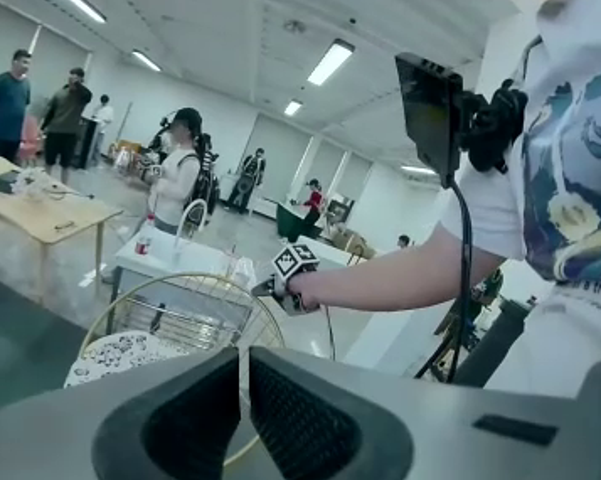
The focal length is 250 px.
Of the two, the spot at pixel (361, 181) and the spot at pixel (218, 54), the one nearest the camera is the spot at pixel (218, 54).
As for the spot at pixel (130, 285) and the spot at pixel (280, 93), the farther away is the spot at pixel (280, 93).
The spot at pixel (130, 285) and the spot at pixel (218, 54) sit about 4.1 m from each other.
